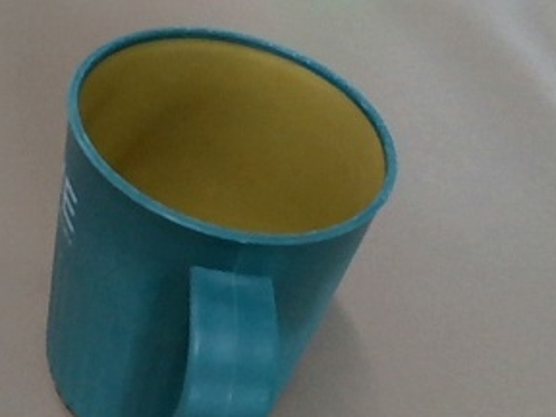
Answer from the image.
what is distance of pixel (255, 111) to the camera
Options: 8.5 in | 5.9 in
8.5 in
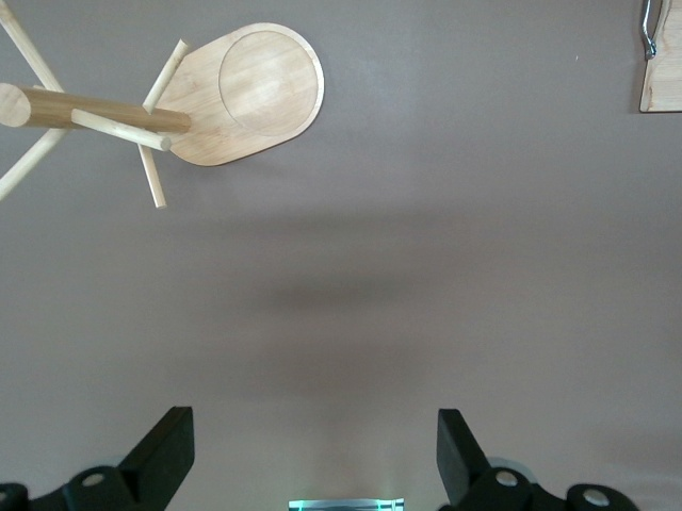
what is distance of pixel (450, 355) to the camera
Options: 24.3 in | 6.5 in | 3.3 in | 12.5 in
24.3 in
